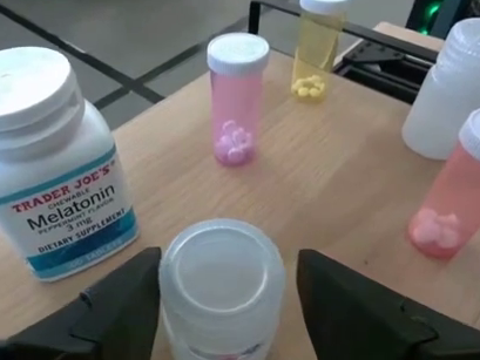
- Before grasping the yellow vial located at x=322, y=39, should you move the gripper right? Answer yes or no.
= Yes.
- If the jaws kept going straight ahead, would they pass within 4 cm of the salmon-pink vial located at x=474, y=181? Answer yes or no.
= No.
- Does the end effector need a leftward or rightward shift to align with the plain white bottle located at x=465, y=70?
= right
- What's the image-vertical offset of the yellow vial located at x=322, y=39 from the gripper's line in the wrist camera (cm)? Count down as positive.
= -6.8
- What's the left-right separation from the fingertips to the white cap located at x=221, y=286 (cm)? Count left as positive.
= 0.5
- From the tips of the fingers, how far is it to the pink vial located at x=237, y=99 (cm)?
= 9.4
